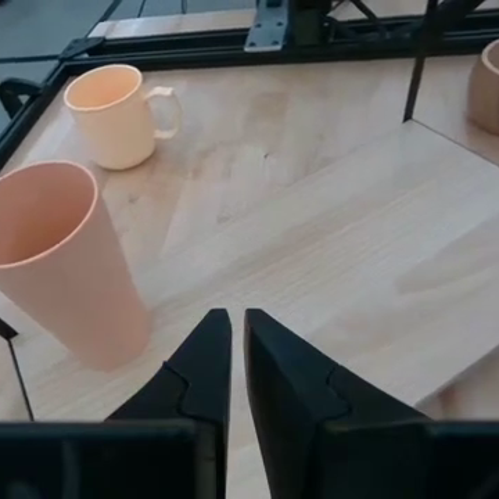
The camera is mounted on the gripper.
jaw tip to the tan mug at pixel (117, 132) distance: 0.405 m.
